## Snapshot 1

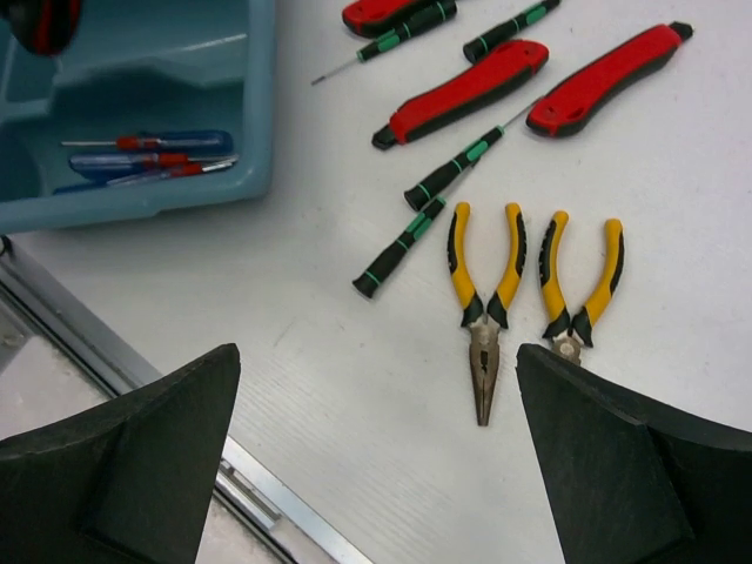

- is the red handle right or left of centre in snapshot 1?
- right
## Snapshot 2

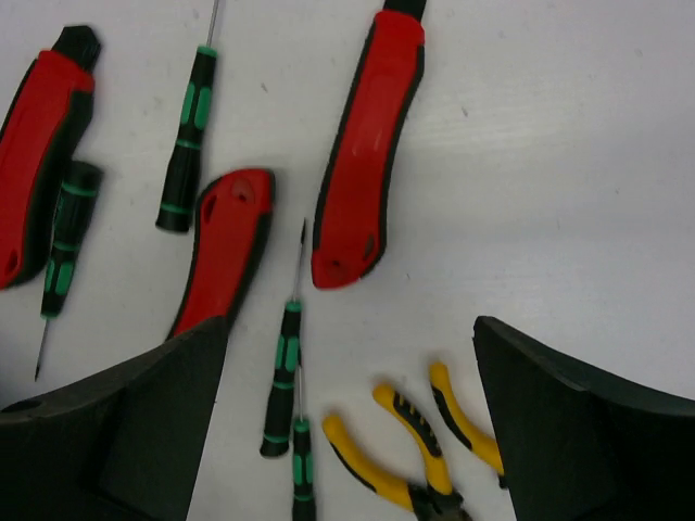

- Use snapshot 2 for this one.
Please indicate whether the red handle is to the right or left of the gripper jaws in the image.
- left
